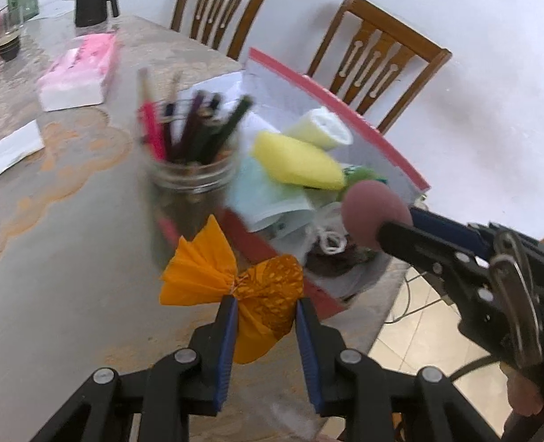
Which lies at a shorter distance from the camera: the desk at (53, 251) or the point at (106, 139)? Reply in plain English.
Comparing the desk at (53, 251) with the point at (106, 139), the nearer to the camera is the desk at (53, 251).
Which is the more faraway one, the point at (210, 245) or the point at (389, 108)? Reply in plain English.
When the point at (210, 245) and the point at (389, 108) are compared by camera distance, the farther is the point at (389, 108).
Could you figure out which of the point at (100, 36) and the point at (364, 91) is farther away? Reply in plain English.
Comparing how far the point at (100, 36) and the point at (364, 91) are from the camera, the farther is the point at (364, 91).
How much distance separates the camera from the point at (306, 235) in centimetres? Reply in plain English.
The point at (306, 235) is at a depth of 21.3 cm.
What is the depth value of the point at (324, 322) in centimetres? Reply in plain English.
The depth at the point at (324, 322) is 24.2 cm.
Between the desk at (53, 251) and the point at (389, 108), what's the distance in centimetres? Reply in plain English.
Straight-line distance, the desk at (53, 251) to the point at (389, 108): 105.6 cm.
